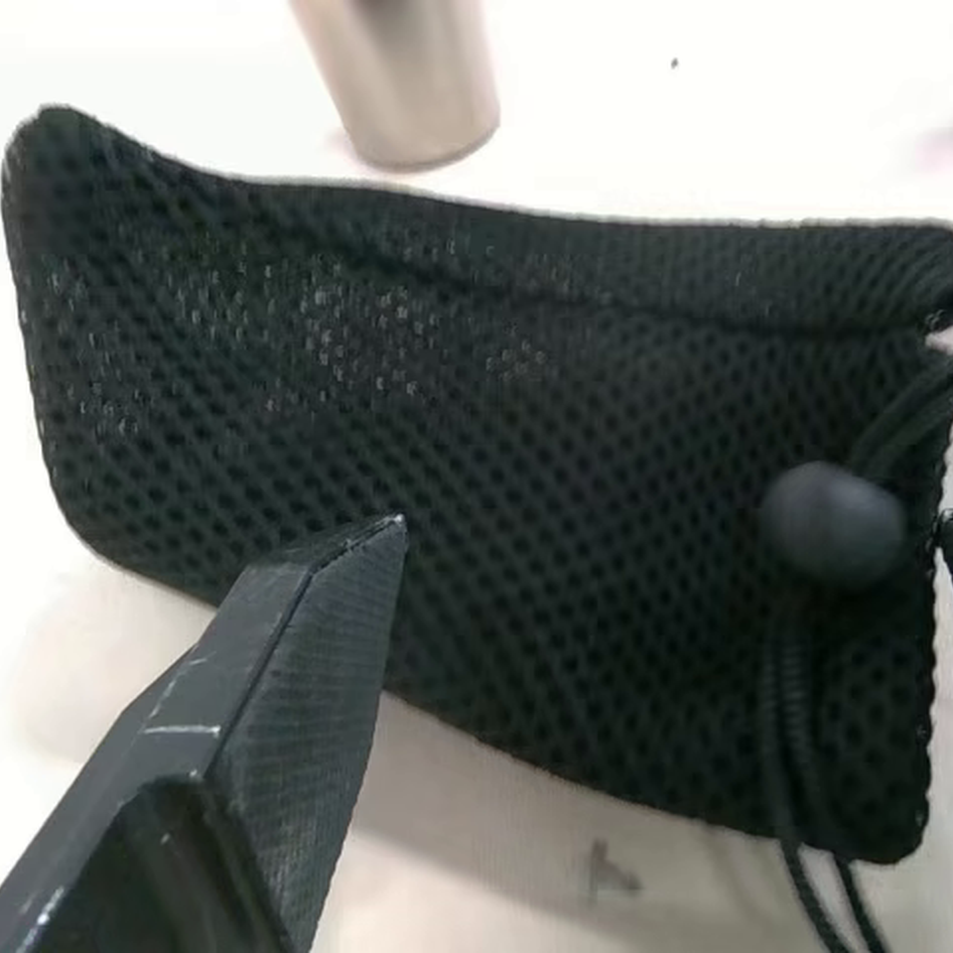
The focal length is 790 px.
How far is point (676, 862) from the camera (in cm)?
9.9
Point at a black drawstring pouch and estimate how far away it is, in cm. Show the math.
Pixel: (269, 366)
Endpoints: (40, 430), (932, 548)
Apparent size = √((932 − 40)² + (548 − 430)²) = 900 px
True size ≈ 13.0 cm
Depth = focal length × true size / apparent size = 790 × 13.0 / 900 = 11.4 cm
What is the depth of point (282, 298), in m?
0.127
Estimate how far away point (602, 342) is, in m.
0.123
